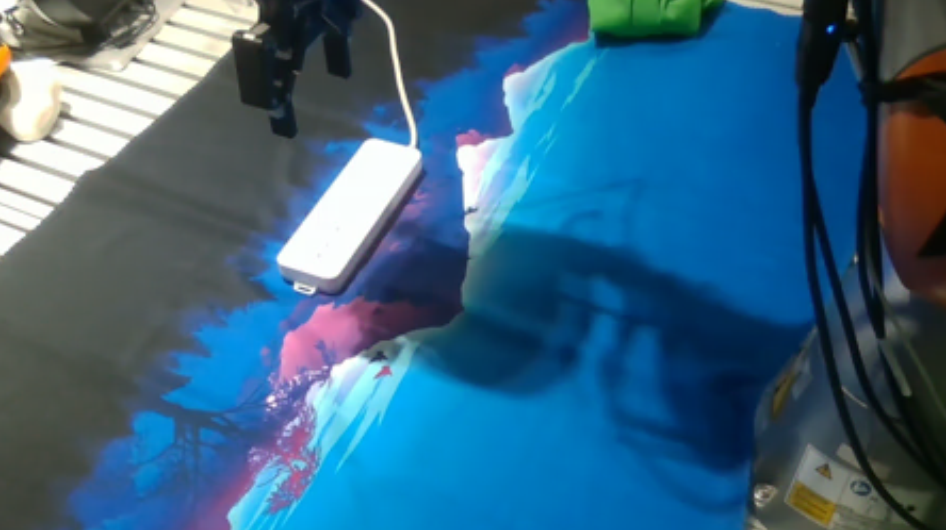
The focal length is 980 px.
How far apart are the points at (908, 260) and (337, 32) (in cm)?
49.6
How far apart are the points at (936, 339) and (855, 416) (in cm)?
15.4
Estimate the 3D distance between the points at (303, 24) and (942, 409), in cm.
52.7
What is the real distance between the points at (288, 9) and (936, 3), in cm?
44.5
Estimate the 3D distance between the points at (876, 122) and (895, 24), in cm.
5.2
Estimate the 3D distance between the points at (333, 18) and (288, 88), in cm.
7.1
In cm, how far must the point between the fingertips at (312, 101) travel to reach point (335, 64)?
4.4
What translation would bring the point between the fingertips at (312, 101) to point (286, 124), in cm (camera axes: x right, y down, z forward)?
-1.5, 2.7, -4.0
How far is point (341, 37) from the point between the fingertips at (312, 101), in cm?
5.9
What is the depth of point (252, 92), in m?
0.749
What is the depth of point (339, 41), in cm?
82.5
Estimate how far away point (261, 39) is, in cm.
71.0
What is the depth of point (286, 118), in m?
0.783
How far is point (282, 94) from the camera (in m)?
0.758
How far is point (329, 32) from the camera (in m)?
0.825
